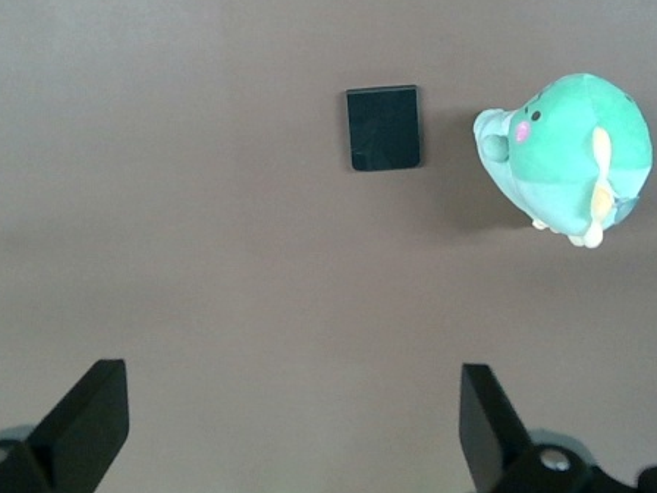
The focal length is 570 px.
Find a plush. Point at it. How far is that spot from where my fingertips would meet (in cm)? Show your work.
Where the fingertips would meet: pixel (299, 377), depth ≈ 16.4 cm
Plush: pixel (569, 154), depth ≈ 40.4 cm
Ahead = object depth - fingertip depth = 40.4 - 16.4 = 24.0 cm
Right of the fingertips ≈ 17.7 cm
Down from the fingertips ≈ -7.1 cm
Straight-line distance = sqrt(ahead^2 + right^2 + down^2) = sqrt(24.0^2 + 17.7^2 + (-7.1)^2) = 30.7 cm
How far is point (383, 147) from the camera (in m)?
0.589
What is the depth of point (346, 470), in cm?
66.7
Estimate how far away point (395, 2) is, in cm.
57.1
